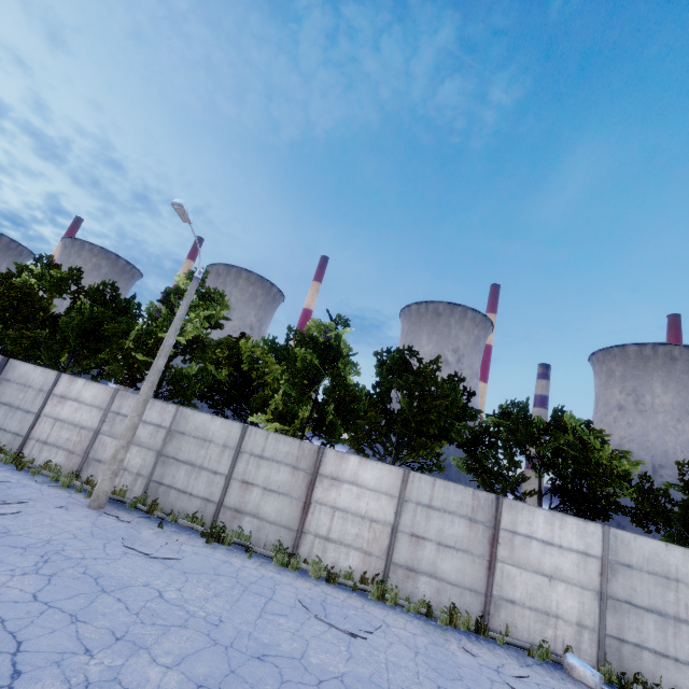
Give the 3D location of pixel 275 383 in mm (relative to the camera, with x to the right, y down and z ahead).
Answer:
(-3389, 1918, 16812)

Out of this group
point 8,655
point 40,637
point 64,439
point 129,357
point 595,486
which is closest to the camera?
point 8,655

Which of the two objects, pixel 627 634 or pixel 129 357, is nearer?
pixel 627 634

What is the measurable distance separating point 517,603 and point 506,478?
703cm

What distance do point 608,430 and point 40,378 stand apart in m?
97.7

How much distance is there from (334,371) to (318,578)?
8356 millimetres

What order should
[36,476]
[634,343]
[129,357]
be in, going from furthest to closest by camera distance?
[634,343] → [129,357] → [36,476]

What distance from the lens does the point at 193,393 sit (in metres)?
18.3

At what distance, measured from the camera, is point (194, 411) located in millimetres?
13375

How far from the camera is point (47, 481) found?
12.3 metres

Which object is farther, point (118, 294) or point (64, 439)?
point (118, 294)

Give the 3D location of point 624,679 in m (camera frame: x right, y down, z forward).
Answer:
(7.56, 9.03, 9.28)

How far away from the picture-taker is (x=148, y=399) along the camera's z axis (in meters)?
12.1

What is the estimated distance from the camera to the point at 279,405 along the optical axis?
16156mm

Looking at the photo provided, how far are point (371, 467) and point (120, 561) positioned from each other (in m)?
7.36

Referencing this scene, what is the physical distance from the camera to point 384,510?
11.4 meters

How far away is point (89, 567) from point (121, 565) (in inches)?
25.5

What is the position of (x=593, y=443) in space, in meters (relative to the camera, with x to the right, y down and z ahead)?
(10.70, 4.23, 14.79)

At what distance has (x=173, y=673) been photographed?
518cm

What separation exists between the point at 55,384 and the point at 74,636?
42.1 feet

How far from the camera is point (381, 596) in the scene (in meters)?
10.1

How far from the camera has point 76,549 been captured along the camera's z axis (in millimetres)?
8086

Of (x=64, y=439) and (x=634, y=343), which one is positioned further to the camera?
(x=634, y=343)
